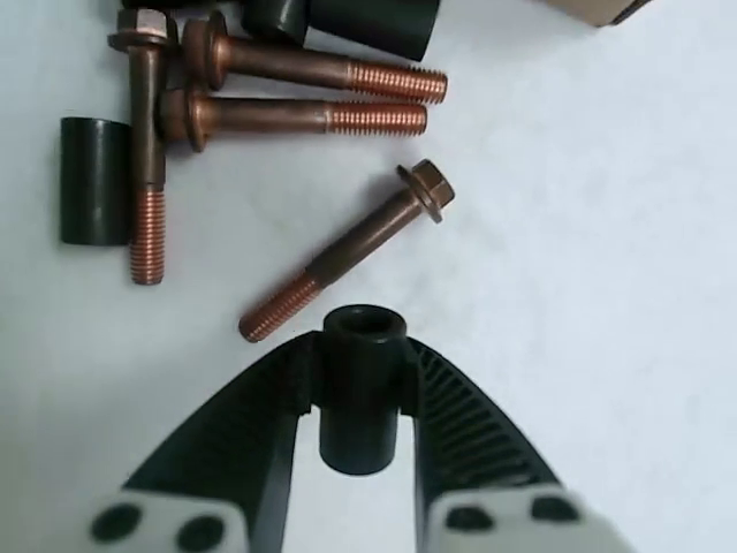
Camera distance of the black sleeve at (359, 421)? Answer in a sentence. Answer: The distance between the lens and the black sleeve at (359, 421) is 123 millimeters.
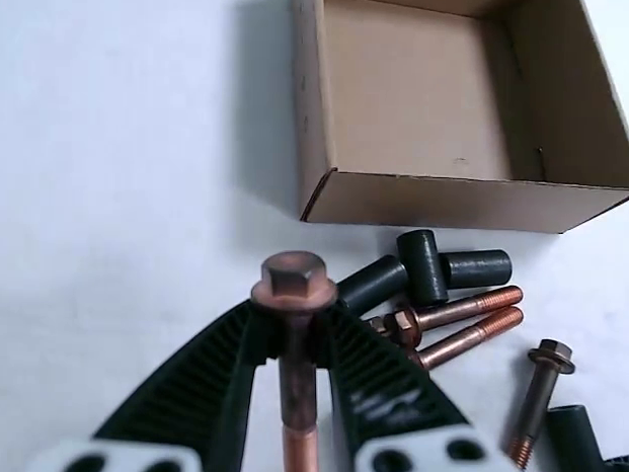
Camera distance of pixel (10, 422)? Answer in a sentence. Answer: The distance between the lens and pixel (10, 422) is 165 millimeters.
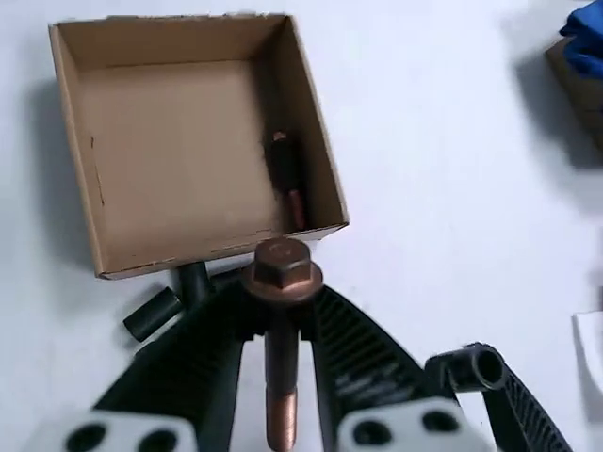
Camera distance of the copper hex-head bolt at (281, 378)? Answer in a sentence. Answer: The distance between the lens and the copper hex-head bolt at (281, 378) is 134 millimeters.
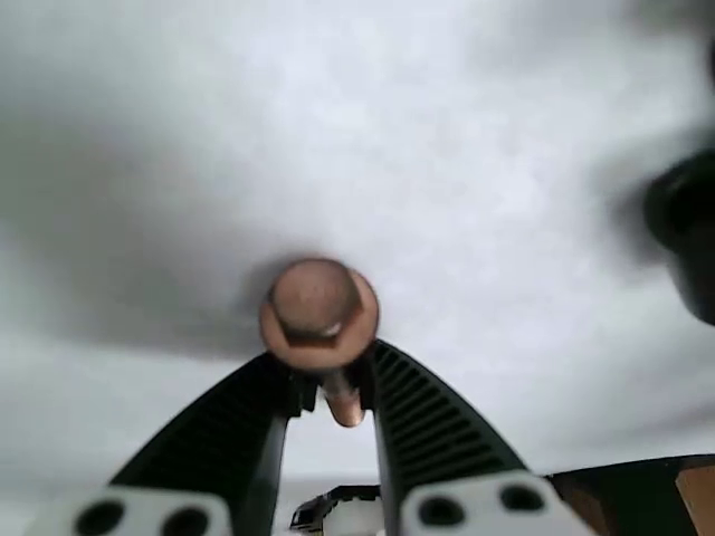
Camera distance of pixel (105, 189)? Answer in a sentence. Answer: The distance between the lens and pixel (105, 189) is 94 millimeters.
